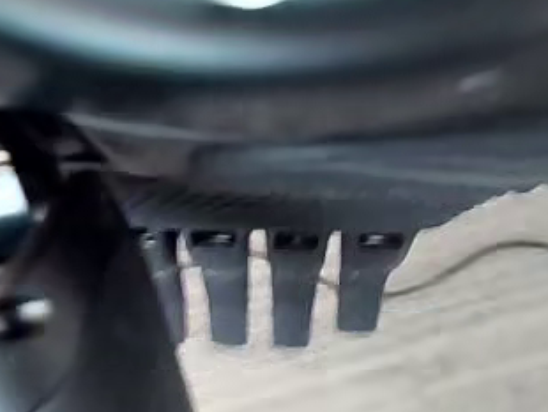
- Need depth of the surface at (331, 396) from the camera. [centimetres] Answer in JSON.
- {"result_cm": 61.0}
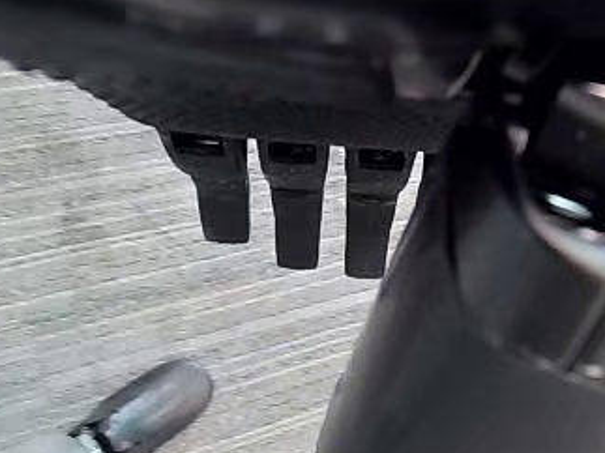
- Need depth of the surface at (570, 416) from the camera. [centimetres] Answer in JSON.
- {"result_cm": 5.8}
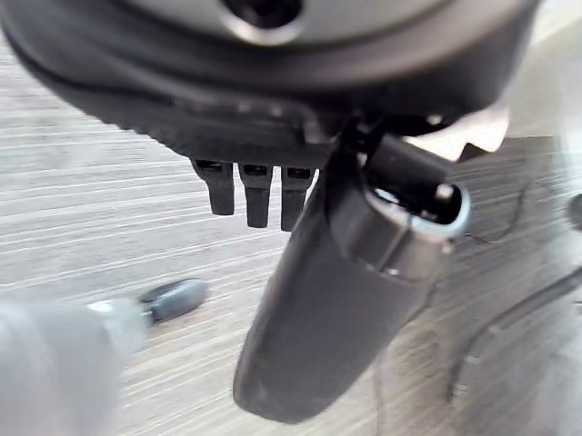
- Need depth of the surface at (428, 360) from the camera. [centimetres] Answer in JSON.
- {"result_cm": 87.4}
